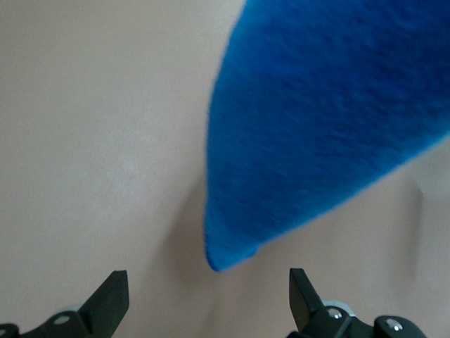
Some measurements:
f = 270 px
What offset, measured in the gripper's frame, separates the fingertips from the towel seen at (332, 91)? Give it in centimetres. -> right: 6.3 centimetres, then up: 10.5 centimetres, then back: 2.0 centimetres
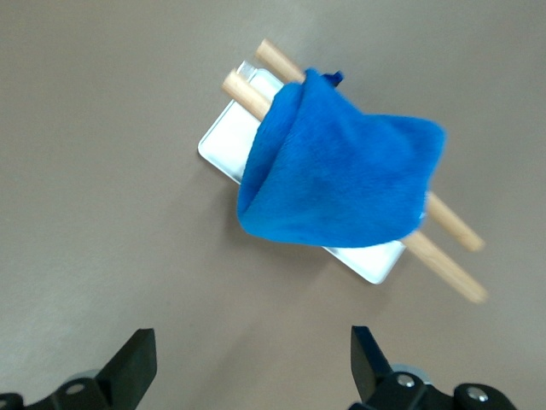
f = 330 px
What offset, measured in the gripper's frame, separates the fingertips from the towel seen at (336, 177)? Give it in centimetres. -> right: 4.7 centimetres, then up: 7.8 centimetres, then forward: 4.5 centimetres
